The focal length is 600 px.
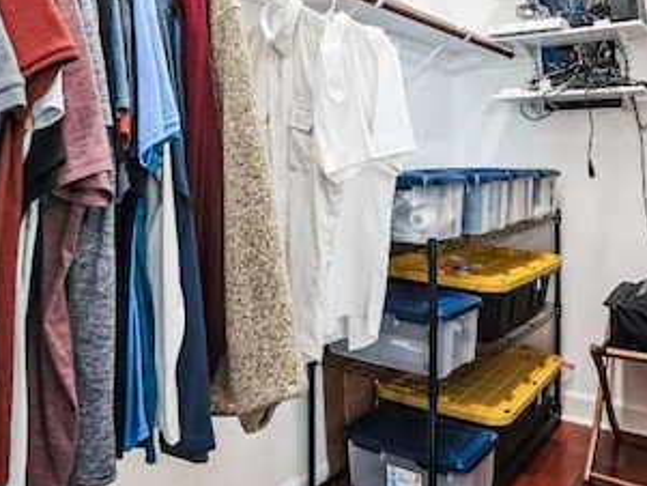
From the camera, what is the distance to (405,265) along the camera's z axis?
1.95m

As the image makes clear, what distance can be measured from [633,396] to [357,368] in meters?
1.32

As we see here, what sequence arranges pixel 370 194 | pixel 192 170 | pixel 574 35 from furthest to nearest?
pixel 574 35 > pixel 370 194 > pixel 192 170

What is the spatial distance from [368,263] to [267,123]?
44 cm

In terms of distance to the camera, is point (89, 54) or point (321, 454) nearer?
point (89, 54)

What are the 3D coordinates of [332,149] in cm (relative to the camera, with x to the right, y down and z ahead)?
(2, -21, 132)

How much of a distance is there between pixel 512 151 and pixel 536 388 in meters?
1.07

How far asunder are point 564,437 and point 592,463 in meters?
0.32

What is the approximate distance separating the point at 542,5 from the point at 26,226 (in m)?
2.25

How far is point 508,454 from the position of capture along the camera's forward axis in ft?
7.09

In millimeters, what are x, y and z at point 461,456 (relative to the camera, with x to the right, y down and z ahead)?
(405, 629, 1822)

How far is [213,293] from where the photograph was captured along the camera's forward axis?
38.4 inches

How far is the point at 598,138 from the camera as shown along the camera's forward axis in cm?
246

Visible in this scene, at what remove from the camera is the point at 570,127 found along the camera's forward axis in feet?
8.23

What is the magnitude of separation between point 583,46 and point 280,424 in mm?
1869

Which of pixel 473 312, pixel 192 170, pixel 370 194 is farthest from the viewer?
pixel 473 312

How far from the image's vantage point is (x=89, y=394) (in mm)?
801

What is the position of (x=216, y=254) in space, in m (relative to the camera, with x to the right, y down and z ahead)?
(-0.18, 0.02, 0.96)

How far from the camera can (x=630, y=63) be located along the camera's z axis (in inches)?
92.7

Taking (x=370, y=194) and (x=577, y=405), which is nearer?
(x=370, y=194)

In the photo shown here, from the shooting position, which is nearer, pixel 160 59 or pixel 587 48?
pixel 160 59

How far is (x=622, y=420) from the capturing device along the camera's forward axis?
2.52 metres

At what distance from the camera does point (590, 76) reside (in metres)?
2.31
